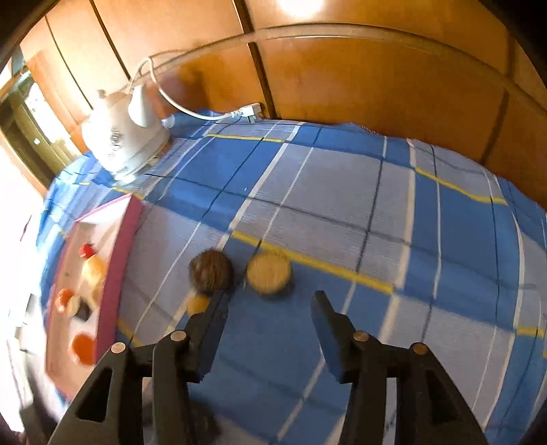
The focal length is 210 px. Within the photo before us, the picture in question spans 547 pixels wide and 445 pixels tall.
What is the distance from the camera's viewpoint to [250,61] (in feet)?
0.813

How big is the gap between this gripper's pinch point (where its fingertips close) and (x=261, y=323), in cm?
4.8

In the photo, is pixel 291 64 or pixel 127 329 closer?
pixel 127 329

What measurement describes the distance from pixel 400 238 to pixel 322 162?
128 millimetres

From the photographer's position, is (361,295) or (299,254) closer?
(361,295)

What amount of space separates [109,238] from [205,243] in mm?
186

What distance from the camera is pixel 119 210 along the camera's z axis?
0.268 m

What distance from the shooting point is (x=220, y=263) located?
176 mm

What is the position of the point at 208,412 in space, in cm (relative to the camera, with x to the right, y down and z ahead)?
(-5.2, 14.7, 12.7)

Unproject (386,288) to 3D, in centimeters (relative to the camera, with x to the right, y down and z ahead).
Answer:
(9.8, 4.1, 15.3)

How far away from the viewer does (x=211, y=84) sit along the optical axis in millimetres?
310

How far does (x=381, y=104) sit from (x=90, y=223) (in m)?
0.527

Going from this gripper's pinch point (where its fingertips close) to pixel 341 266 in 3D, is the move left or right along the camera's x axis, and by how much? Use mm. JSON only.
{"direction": "right", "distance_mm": 61}

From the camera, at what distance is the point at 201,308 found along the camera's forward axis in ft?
0.525

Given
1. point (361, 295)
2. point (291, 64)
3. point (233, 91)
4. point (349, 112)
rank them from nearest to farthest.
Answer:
point (361, 295)
point (291, 64)
point (349, 112)
point (233, 91)

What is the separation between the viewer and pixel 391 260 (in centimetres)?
16.3

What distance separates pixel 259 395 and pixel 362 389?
11.8cm

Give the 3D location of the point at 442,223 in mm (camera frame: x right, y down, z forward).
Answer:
(181, -16, 164)

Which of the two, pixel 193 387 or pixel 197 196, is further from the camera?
pixel 197 196

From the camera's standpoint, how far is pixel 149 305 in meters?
0.189

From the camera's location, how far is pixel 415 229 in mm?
170

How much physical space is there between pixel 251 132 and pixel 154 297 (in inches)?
10.82

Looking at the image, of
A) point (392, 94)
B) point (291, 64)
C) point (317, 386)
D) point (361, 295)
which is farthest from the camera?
point (291, 64)

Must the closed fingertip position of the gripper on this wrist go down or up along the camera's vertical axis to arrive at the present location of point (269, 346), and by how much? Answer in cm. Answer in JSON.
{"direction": "down", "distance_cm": 4.9}

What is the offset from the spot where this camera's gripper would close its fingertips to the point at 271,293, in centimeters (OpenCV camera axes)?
(0.1, 0.4, 2.5)

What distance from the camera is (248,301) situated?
0.176 meters

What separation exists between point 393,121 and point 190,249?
329mm
